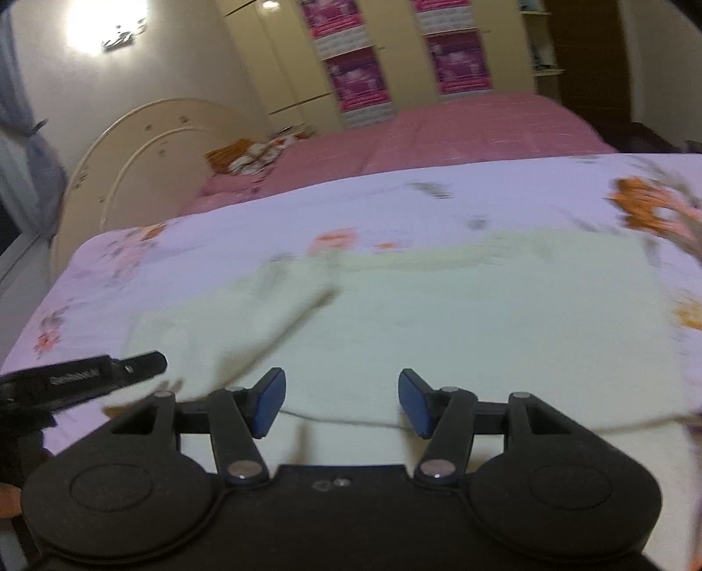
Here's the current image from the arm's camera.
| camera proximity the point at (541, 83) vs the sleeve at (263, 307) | sleeve at (263, 307) |
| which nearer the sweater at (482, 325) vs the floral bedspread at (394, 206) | sweater |
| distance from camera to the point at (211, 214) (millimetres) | 549 |
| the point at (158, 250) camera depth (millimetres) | 514 |
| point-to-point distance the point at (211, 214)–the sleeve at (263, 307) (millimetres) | 335 |
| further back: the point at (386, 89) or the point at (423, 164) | point at (386, 89) |
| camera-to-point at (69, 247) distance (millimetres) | 951 |
